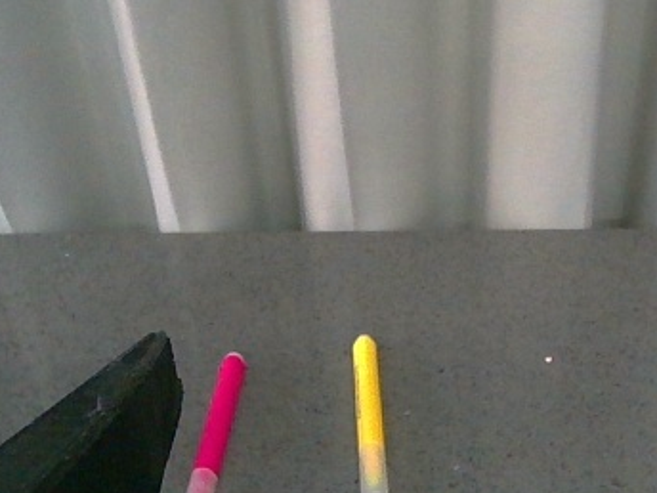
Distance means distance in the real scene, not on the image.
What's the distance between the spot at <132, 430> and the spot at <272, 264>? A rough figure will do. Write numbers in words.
fifty-five centimetres
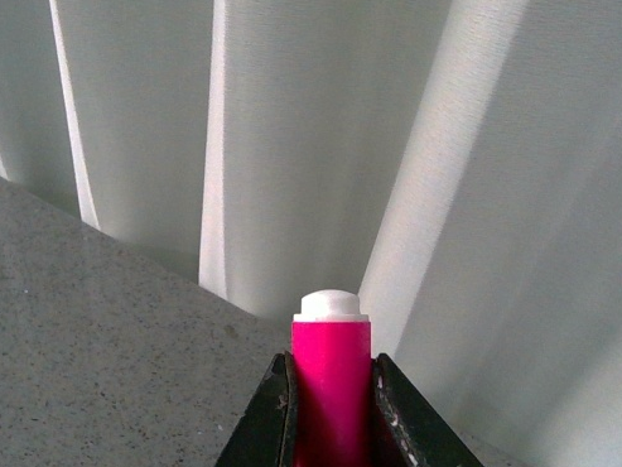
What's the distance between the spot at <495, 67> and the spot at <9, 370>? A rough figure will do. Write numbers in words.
thirty-six centimetres
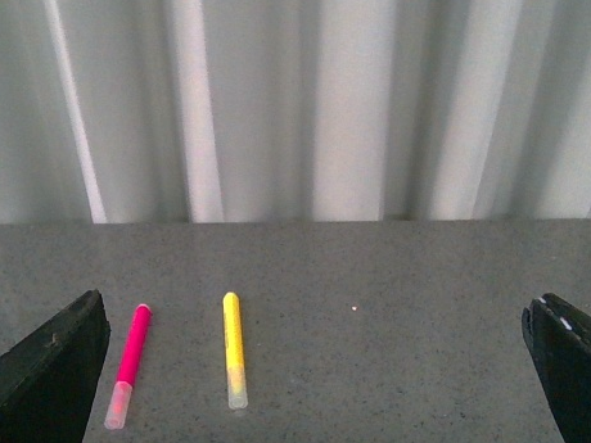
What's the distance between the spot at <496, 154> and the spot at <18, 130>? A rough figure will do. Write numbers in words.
sixty centimetres
